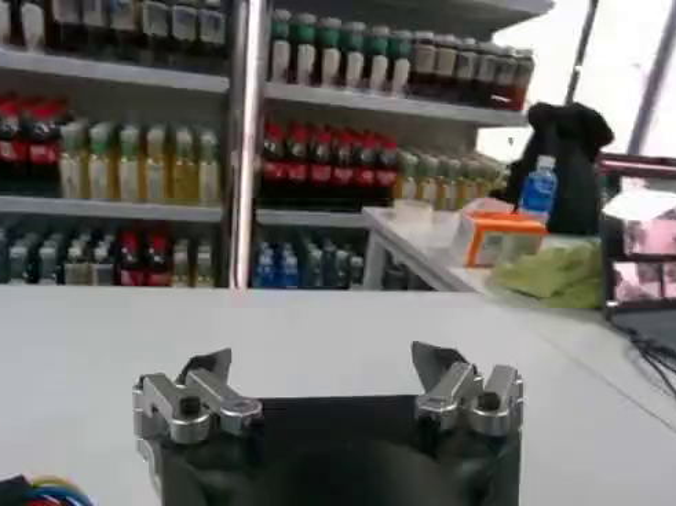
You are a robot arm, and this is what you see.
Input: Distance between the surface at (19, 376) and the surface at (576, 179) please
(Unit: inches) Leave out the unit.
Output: 50.4
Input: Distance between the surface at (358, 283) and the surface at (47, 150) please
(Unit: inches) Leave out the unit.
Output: 38.0
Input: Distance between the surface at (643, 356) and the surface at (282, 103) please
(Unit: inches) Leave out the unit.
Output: 50.7
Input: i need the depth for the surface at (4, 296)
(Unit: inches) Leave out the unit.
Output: 19.7
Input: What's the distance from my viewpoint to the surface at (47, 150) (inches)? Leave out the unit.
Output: 45.3
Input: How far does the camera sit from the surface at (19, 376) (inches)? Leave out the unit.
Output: 14.6
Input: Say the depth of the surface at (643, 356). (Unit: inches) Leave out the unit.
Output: 22.6
